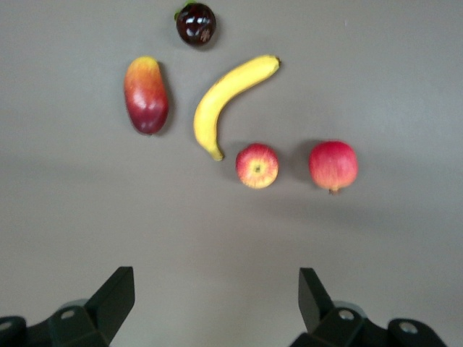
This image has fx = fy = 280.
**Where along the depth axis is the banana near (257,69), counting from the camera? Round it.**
Along the camera's viewing axis, the banana near (257,69) is 43 centimeters out.

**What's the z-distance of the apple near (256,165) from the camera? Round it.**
The camera sees the apple near (256,165) at a depth of 44 centimeters.

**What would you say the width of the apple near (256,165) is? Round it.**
The apple near (256,165) is approximately 7 centimeters in width.

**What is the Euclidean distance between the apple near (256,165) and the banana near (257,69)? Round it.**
From the apple near (256,165) to the banana near (257,69) it is 15 centimeters.

